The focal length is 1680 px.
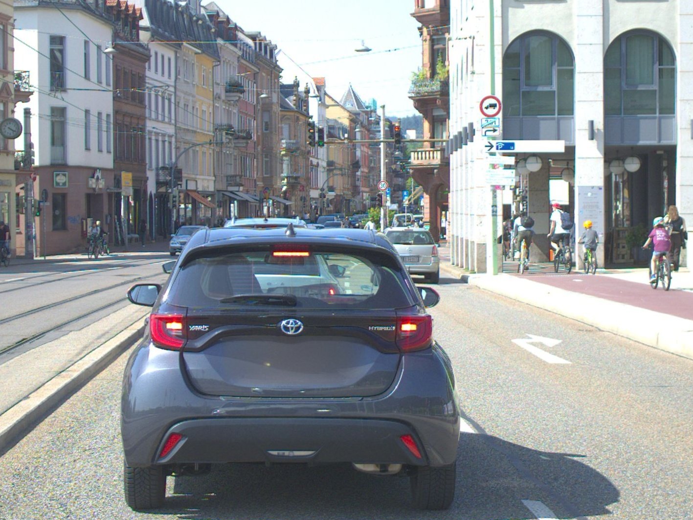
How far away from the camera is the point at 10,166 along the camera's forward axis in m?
73.5

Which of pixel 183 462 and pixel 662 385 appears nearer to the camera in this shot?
pixel 183 462

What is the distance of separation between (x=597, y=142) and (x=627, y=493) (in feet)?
126

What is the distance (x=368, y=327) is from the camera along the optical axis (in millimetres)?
8374

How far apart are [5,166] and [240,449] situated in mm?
65941

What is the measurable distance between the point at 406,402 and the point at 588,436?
4.32 m

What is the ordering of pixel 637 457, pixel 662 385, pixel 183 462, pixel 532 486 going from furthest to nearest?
pixel 662 385, pixel 637 457, pixel 532 486, pixel 183 462

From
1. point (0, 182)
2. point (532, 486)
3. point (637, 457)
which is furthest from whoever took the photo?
point (0, 182)

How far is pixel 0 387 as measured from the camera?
14.5 meters

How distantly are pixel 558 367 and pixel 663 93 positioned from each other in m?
30.6

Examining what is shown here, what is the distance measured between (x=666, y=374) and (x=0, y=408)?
7611 millimetres

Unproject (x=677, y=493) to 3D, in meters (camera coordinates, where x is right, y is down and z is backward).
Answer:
(1.90, 1.33, -9.67)

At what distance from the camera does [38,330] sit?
22738 millimetres

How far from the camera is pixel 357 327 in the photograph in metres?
8.38

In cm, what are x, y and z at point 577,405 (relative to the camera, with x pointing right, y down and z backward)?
(197, 123, -1437)

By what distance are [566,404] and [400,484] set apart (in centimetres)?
587

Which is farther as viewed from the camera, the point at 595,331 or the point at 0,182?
the point at 0,182

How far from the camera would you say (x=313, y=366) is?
8.43 m

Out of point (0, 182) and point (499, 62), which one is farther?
point (0, 182)

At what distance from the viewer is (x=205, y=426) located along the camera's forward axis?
27.2ft

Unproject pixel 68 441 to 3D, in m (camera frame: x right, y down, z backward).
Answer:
(-1.91, 1.24, -11.45)

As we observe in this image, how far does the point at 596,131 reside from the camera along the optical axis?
4736 cm

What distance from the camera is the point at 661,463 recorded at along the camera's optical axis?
10.9 metres
